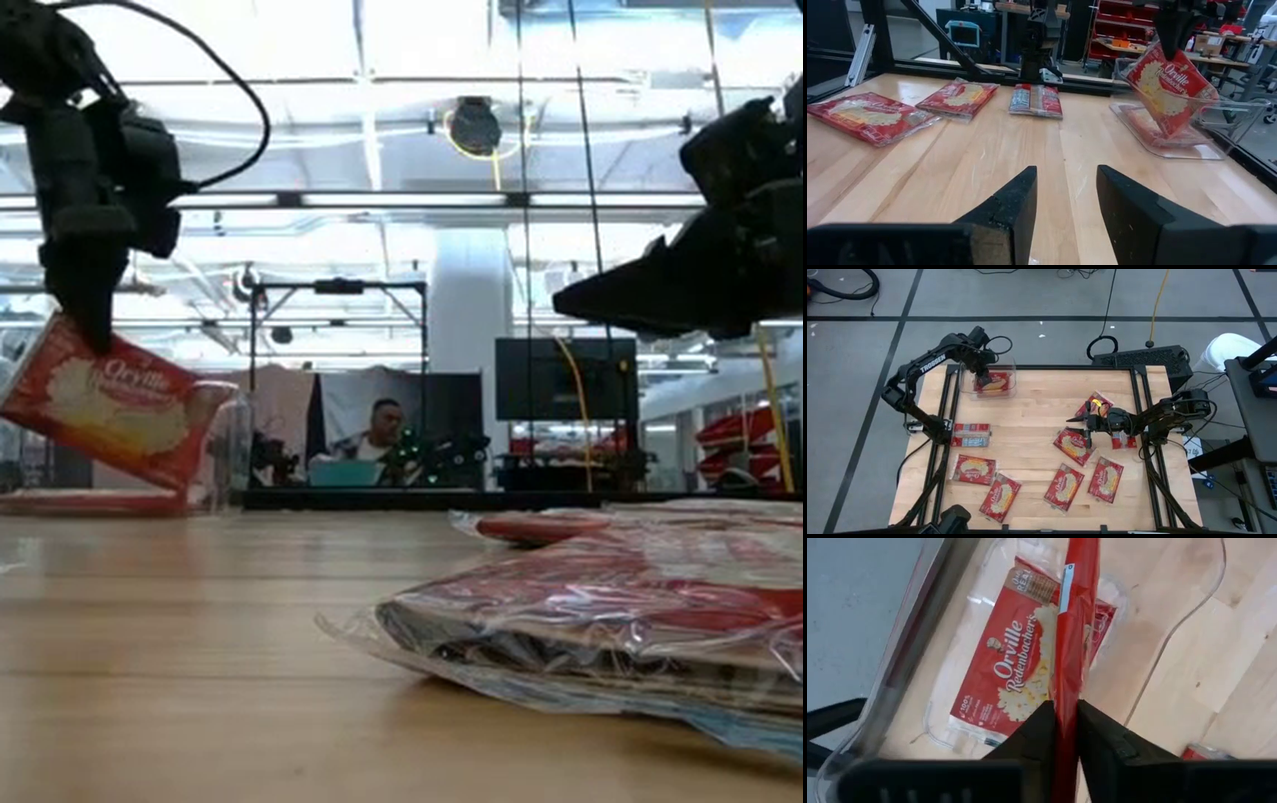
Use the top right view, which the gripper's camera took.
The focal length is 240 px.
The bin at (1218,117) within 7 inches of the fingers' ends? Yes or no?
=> No.
